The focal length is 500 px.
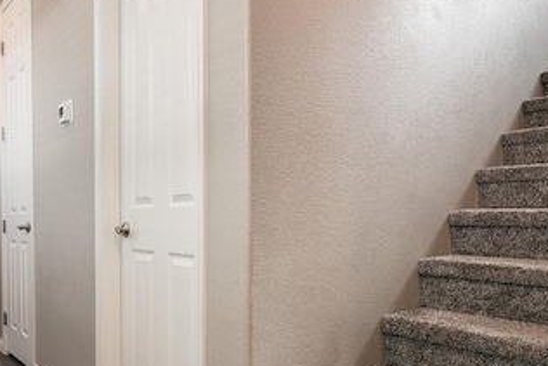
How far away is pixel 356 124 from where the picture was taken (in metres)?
1.71

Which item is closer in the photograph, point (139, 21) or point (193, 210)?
point (193, 210)

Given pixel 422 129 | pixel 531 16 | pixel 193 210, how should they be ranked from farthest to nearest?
pixel 531 16, pixel 422 129, pixel 193 210

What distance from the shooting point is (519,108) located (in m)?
2.67

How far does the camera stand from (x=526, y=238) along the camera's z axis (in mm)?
1985

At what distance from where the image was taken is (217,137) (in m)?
1.47

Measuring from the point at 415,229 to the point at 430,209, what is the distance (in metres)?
0.14

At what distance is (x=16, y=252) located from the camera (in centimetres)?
302

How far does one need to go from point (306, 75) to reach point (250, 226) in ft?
1.64

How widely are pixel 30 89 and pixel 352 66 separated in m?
2.04

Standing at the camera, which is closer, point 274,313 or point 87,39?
point 274,313

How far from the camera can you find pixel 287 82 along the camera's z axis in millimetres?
1489

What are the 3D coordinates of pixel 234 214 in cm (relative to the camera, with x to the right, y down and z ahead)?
(-12, 9, 140)

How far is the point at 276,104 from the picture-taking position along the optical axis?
145cm

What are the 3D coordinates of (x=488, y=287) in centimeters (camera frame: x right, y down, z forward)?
(72, 36, 179)

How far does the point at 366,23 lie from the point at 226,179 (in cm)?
77

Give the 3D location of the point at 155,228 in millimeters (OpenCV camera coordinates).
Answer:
(-462, 176, 1866)

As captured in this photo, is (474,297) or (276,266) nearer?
(276,266)

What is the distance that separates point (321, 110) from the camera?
159cm

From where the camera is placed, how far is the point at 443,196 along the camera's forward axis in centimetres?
211

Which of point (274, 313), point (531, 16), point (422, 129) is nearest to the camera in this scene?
point (274, 313)

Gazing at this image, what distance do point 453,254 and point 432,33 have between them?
34.5 inches

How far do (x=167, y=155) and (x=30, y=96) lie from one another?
150 cm
